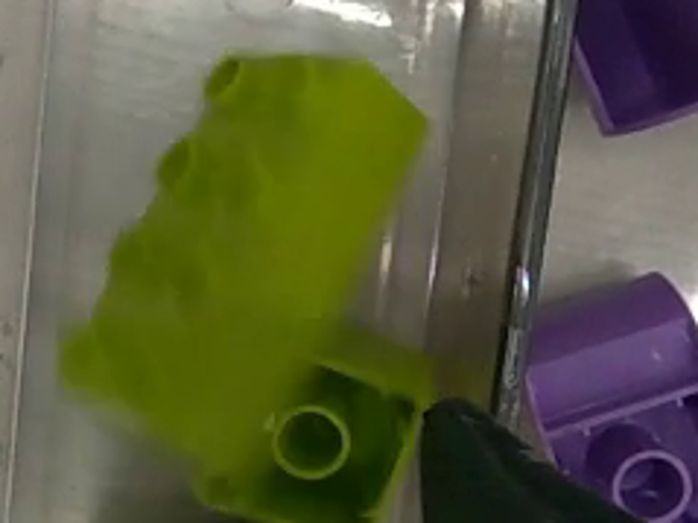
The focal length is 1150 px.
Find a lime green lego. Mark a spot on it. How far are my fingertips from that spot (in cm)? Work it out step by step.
Where the fingertips would meet: pixel (173, 419), depth ≈ 14.9 cm
Lime green lego: pixel (232, 284), depth ≈ 18.3 cm
Ahead = object depth - fingertip depth = 18.3 - 14.9 = 3.4 cm
Right of the fingertips ≈ 0.8 cm
Down from the fingertips ≈ -1.8 cm
Total distance = √(ahead² + right² + down²) = √(3.4² + 0.8² + (-1.8)²) = 3.9 cm
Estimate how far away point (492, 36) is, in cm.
19.9
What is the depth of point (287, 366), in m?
0.184
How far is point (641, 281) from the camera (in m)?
0.202
